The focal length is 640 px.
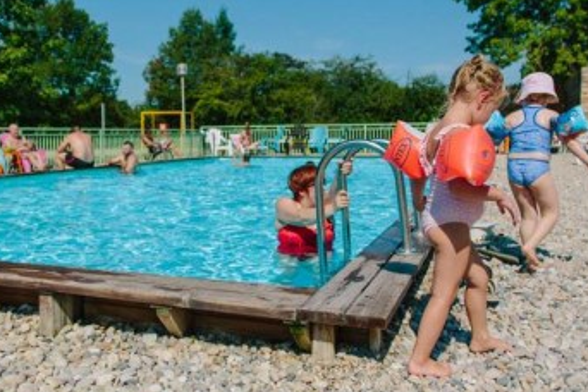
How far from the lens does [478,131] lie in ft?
9.77

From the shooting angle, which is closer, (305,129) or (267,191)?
(267,191)

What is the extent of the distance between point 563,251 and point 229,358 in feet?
13.3

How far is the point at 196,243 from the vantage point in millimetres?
8904

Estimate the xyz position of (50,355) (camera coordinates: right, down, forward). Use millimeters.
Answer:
(-1352, 885, 3475)

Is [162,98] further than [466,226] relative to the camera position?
Yes

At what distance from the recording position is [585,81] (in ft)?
79.4

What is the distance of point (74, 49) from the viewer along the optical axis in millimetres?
50188

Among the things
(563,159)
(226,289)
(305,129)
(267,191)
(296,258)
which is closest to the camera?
(226,289)

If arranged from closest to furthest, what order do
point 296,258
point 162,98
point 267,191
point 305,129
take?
point 296,258
point 267,191
point 305,129
point 162,98

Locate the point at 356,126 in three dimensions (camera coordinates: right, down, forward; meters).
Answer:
(2.65, -3.02, 28.26)

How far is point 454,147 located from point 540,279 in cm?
269

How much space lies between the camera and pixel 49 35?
51.7 m

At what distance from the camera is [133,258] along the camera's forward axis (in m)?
7.77

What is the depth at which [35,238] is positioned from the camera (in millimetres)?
8758

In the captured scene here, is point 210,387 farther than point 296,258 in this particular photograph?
No

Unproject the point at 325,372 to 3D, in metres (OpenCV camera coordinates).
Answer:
(0.15, 0.89, 3.32)

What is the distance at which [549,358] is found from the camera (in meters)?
3.57

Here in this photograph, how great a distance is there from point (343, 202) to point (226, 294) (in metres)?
1.45

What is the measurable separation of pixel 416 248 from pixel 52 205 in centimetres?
862

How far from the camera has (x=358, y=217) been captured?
36.0ft

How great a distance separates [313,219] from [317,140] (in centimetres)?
2053

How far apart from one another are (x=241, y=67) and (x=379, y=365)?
44.5 meters
